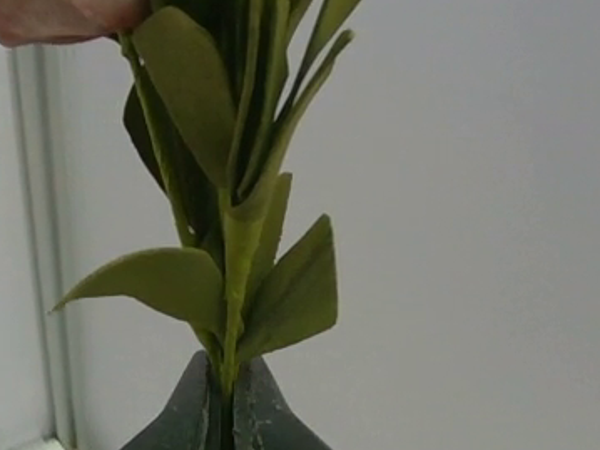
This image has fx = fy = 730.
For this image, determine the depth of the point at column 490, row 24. Depth: 301 millimetres.
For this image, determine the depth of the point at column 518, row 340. Depth: 324 millimetres.
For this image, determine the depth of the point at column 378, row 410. Depth: 397 millimetres.
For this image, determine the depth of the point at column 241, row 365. Depth: 128 millimetres.
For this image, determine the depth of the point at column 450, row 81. Depth: 318 millimetres.
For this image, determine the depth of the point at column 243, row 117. Depth: 98 millimetres.
